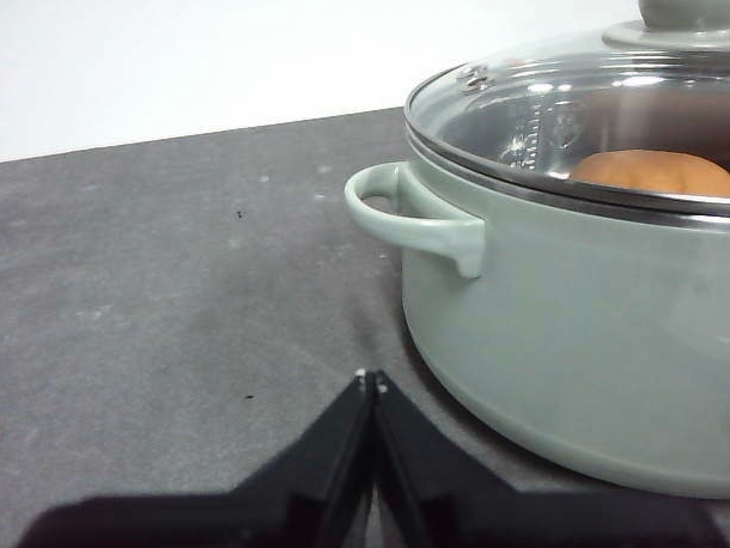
Between the surface at 546,159 and the surface at 321,541, the greater distance from the camera belongs to the surface at 546,159.
The surface at 559,383 sits 207 mm from the camera.
From the lens, the surface at 686,256 is about 162 mm away.
